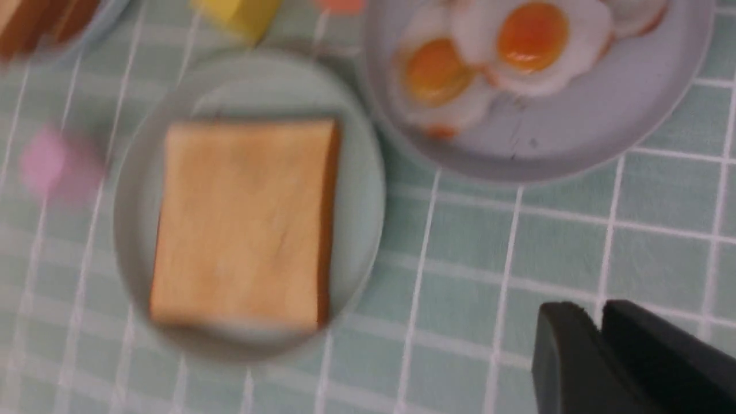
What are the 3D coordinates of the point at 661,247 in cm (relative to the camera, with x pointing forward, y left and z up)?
(27.1, -14.6, -1.6)

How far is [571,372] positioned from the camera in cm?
8.8

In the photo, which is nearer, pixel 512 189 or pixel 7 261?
pixel 512 189

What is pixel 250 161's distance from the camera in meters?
0.329

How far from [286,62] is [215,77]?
53mm

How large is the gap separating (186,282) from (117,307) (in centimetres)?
7.9

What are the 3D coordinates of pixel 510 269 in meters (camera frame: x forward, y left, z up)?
(0.292, -0.074, -0.030)

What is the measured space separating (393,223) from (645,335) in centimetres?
22.7

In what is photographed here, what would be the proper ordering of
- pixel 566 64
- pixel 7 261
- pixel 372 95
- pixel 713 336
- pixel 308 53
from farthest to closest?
pixel 7 261 > pixel 308 53 > pixel 372 95 > pixel 566 64 > pixel 713 336

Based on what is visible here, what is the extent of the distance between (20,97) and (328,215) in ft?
0.976

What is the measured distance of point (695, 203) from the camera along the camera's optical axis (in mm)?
269

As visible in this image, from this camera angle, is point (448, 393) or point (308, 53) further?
point (308, 53)

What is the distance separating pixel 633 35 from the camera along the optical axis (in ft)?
0.942

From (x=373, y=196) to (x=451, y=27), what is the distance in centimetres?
11.2

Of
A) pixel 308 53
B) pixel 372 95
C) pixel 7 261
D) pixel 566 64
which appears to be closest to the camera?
pixel 566 64

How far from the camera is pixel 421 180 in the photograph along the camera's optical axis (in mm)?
315

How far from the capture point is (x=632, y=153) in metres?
0.283

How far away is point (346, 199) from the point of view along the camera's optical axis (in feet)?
1.060

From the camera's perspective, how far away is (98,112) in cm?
39.8

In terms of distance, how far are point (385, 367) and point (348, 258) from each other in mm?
68

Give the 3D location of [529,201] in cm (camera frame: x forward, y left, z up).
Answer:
(29.4, -8.5, 0.8)

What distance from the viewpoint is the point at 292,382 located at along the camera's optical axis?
1.064 ft

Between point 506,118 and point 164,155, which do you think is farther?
point 164,155
